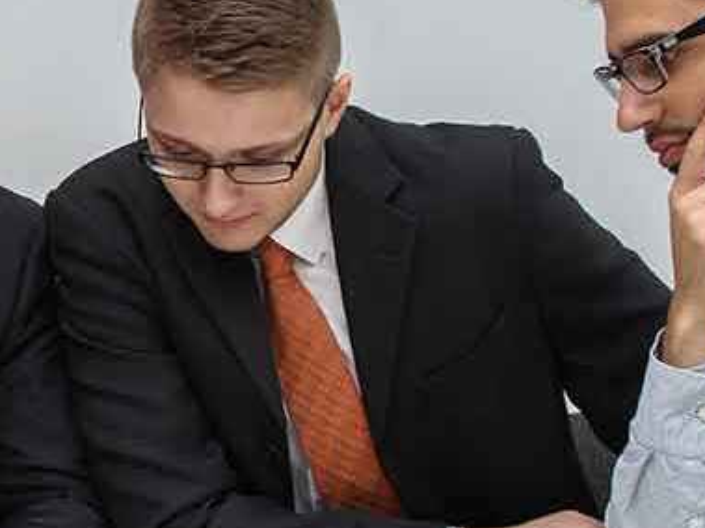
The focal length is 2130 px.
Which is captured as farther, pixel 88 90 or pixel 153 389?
pixel 88 90

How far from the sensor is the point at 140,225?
2503 mm

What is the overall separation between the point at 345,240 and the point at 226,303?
159 millimetres

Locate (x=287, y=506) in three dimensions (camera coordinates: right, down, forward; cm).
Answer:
(-8, 28, 250)

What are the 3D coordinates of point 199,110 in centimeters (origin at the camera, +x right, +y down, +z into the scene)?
(-16, -17, 231)

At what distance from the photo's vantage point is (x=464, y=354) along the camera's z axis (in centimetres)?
252

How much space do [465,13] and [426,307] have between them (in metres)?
0.98

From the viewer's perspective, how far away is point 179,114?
232 cm

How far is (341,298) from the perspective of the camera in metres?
2.53

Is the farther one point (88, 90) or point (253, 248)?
point (88, 90)

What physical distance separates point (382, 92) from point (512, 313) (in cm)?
91

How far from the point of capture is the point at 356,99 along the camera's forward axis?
3350mm

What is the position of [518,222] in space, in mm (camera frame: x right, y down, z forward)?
(190, -49, 2530)

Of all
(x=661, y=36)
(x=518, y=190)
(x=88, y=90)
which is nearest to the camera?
(x=661, y=36)

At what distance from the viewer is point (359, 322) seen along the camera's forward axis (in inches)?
98.0

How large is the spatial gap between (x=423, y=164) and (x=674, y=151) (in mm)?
405

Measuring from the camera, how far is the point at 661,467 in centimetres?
217

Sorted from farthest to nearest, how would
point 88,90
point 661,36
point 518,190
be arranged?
point 88,90 → point 518,190 → point 661,36

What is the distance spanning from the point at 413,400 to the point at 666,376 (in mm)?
418

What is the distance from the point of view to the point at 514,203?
2535mm

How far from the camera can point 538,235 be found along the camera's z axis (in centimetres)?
252

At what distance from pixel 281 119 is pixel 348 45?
1053 mm
